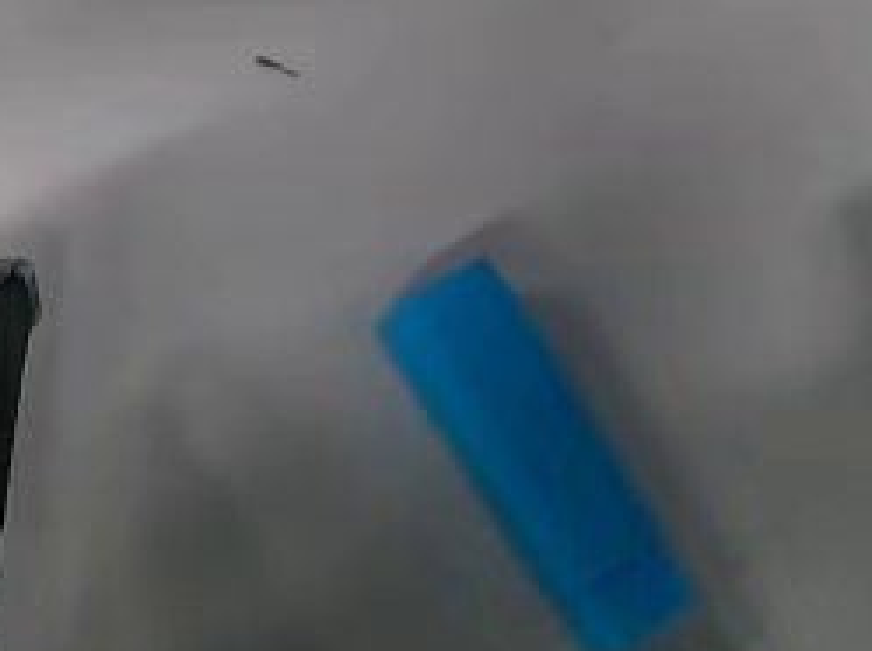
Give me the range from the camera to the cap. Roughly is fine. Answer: 111 millimetres
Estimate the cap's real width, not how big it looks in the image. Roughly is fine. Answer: 11 millimetres
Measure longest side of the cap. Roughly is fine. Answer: 34 millimetres
